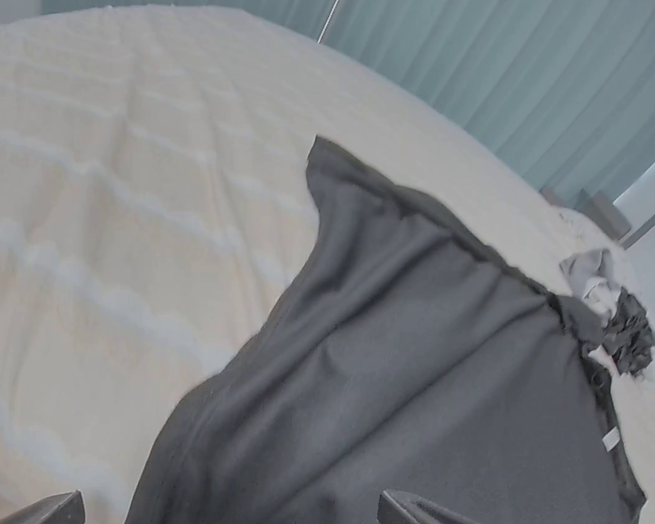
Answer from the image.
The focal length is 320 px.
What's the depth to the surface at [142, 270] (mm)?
149mm
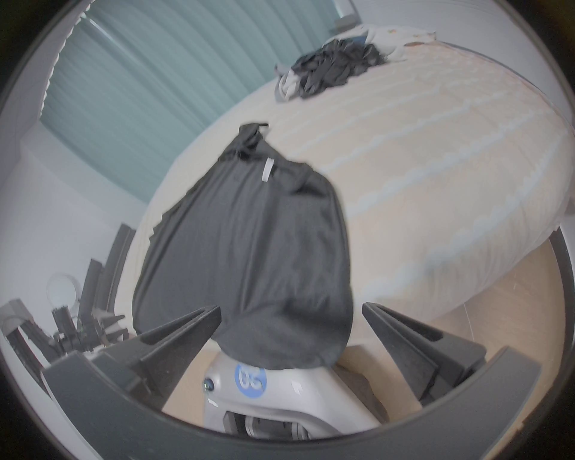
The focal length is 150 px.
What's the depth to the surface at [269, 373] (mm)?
120mm
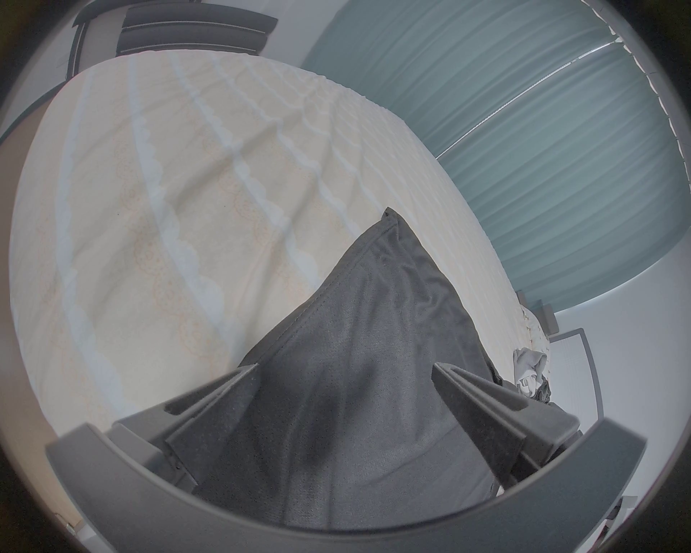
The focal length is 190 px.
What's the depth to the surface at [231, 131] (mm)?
141mm
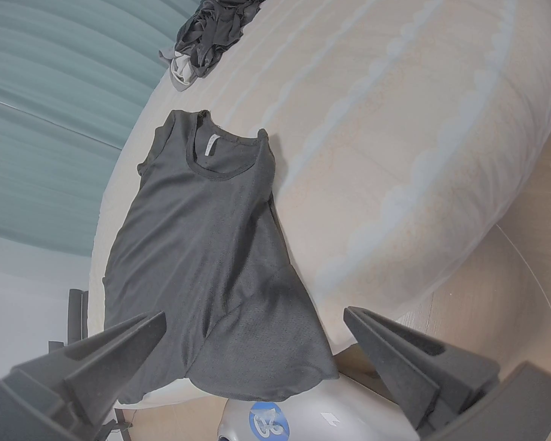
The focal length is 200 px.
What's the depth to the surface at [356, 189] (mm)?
121mm
